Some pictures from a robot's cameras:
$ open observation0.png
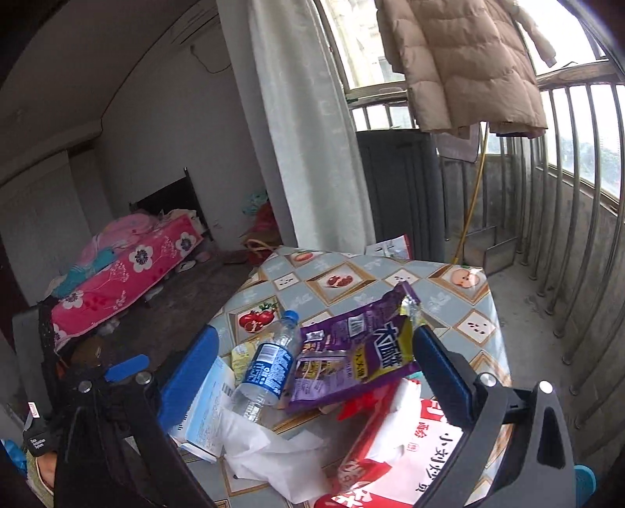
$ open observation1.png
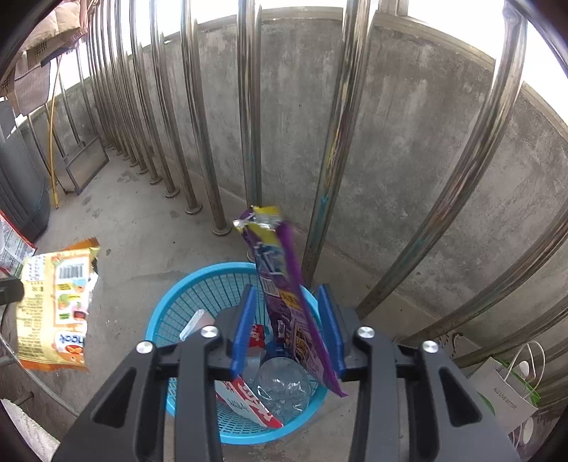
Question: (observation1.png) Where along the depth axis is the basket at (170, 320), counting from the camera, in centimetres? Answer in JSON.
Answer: {"estimate_cm": 28.1}

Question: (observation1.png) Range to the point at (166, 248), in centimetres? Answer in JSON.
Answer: {"estimate_cm": 58.7}

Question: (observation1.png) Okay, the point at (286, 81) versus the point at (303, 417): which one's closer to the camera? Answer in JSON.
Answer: {"estimate": "point at (303, 417)"}

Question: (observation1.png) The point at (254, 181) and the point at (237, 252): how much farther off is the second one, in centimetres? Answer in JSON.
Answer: {"estimate_cm": 21.1}

